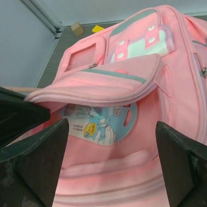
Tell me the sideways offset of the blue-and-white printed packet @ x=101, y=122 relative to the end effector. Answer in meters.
About 0.015 m left, I think.
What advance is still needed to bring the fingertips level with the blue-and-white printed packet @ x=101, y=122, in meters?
0.057 m or so.
